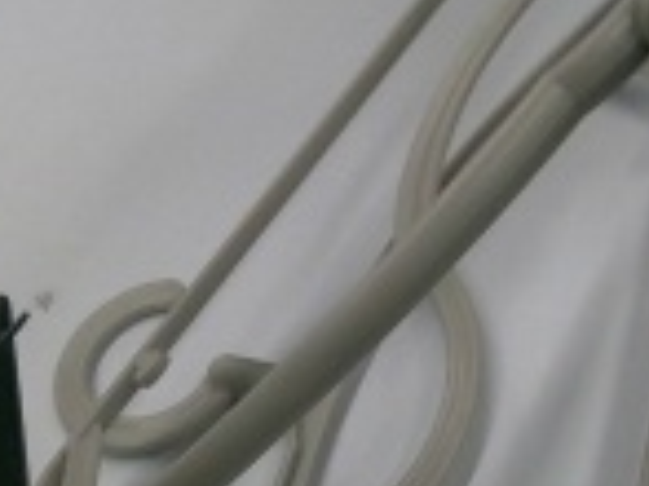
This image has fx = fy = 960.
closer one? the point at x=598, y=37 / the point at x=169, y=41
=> The point at x=598, y=37.
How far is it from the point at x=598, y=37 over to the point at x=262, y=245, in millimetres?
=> About 173 mm.
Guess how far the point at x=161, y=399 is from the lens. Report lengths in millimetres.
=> About 288 mm.
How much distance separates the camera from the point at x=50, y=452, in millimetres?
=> About 283 mm.
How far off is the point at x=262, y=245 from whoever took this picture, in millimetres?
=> About 322 mm.
